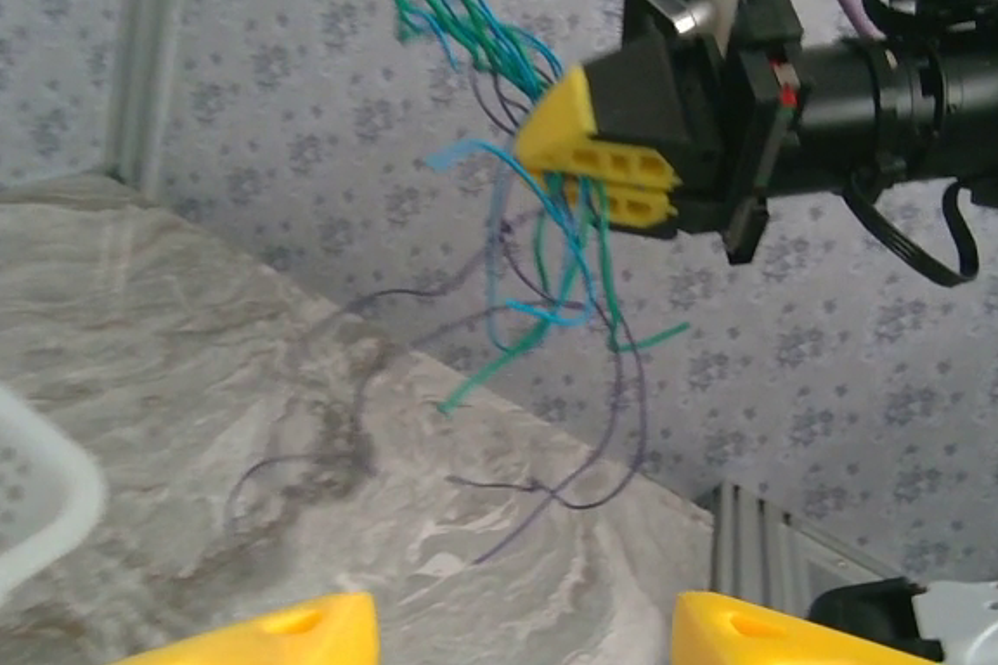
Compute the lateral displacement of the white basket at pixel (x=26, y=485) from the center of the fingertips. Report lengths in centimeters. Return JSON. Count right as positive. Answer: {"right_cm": -21.4}
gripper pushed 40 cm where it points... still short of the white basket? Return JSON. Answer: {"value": false}
